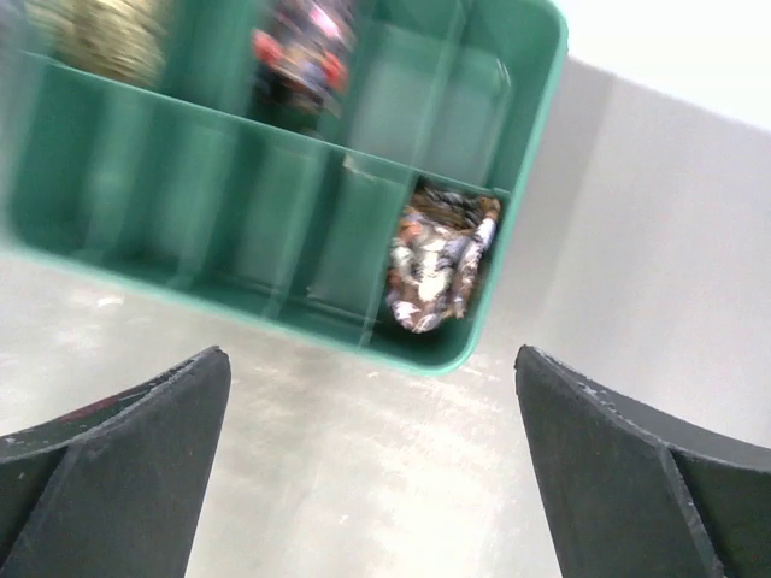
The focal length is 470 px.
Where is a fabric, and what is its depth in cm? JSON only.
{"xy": [442, 237], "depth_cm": 26.8}
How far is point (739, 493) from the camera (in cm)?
5.8
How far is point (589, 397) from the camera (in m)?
0.103
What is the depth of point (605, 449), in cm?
9.2
